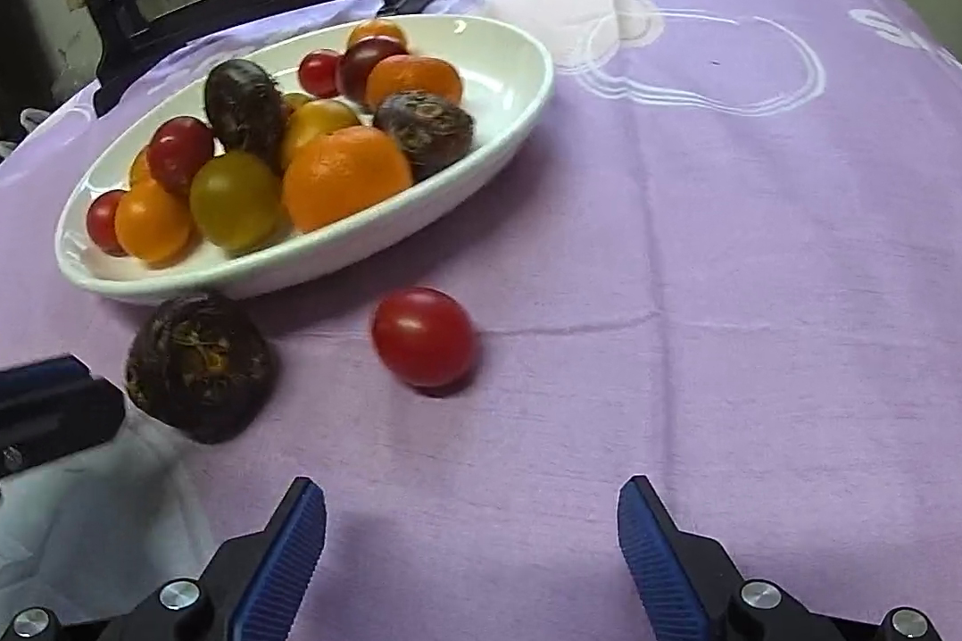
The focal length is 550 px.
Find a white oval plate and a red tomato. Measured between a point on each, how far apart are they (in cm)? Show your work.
White oval plate: at (507, 70), depth ≈ 25.2 cm
Red tomato: at (423, 336), depth ≈ 14.7 cm
Offset in the image plane ≈ 13.9 cm
Depth offset = 25.2 − 14.7 = 10.5 cm
Distance = √(offset in the image plane² + depth offset²) = √(13.9² + 10.5²) = 17.4 cm
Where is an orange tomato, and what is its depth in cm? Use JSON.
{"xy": [398, 73], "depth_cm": 22.4}
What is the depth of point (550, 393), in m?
0.154
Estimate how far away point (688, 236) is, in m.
0.179
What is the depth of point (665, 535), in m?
0.093
